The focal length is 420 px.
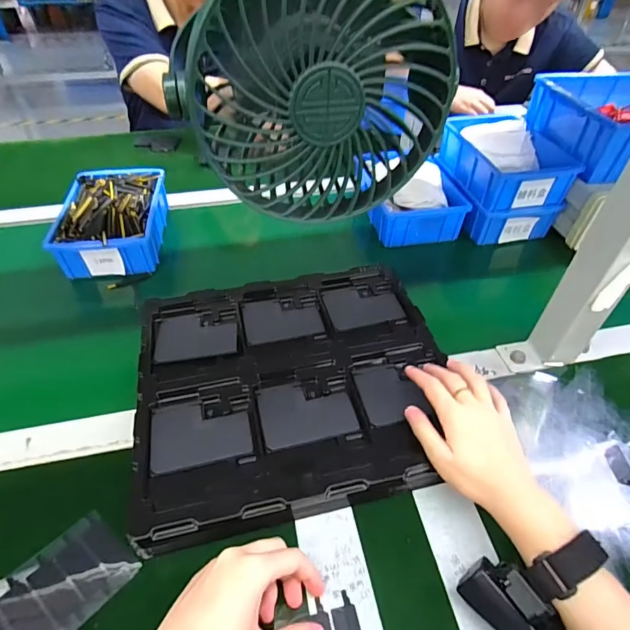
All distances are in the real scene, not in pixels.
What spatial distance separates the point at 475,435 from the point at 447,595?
0.413 feet

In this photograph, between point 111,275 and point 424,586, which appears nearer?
point 424,586

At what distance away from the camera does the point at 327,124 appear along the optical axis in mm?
179

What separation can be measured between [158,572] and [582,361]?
0.51 meters

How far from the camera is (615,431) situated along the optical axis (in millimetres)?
437

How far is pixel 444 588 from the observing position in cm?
33.4

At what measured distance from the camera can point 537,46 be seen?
108.8 cm

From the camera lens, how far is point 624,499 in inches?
15.12

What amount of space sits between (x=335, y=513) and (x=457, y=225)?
18.37 inches

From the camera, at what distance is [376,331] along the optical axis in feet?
1.61

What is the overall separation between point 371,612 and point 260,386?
0.701 ft

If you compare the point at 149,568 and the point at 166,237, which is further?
the point at 166,237

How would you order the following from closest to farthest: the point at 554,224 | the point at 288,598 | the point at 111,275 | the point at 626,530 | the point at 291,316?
the point at 288,598 < the point at 626,530 < the point at 291,316 < the point at 111,275 < the point at 554,224

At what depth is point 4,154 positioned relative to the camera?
2.893 feet

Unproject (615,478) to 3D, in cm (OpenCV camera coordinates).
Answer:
(28.8, 15.7, 39.9)

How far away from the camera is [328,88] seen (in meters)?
0.17

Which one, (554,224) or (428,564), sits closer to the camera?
(428,564)

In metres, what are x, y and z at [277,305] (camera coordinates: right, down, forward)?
(-0.046, -0.012, 0.519)

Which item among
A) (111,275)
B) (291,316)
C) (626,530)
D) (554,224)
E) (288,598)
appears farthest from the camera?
(554,224)

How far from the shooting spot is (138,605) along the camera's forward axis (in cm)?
33.0

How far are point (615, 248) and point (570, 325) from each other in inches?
3.89

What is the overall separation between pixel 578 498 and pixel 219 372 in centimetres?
36.5

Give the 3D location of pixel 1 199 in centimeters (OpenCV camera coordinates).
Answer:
(-66.4, -24.4, 88.3)
